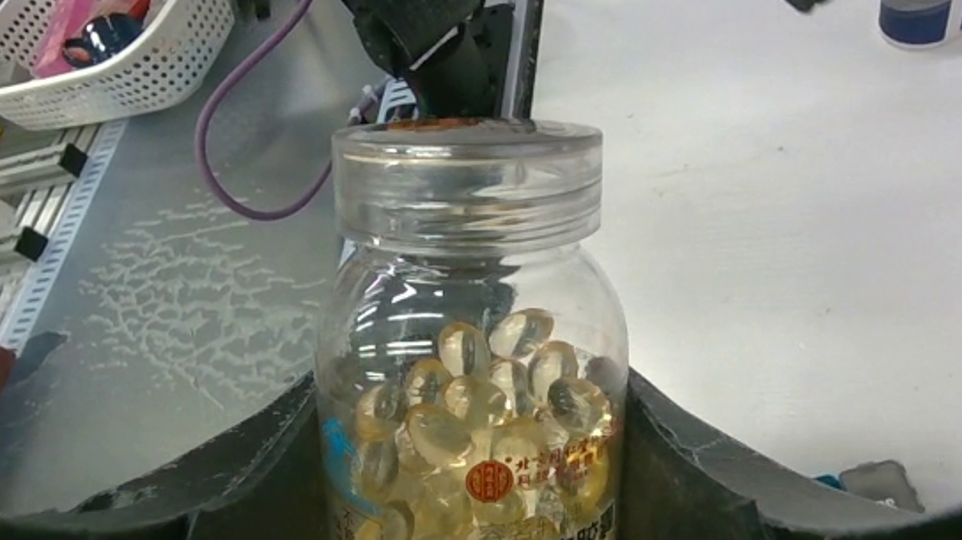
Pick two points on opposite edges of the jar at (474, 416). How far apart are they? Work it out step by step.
Physical size: about 4.4 cm
Edge pixels: (321, 416), (622, 416)
Size in the image = 622 - 321 = 301 px
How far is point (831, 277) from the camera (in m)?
0.383
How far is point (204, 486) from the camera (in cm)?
8.0
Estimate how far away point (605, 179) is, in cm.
47.7
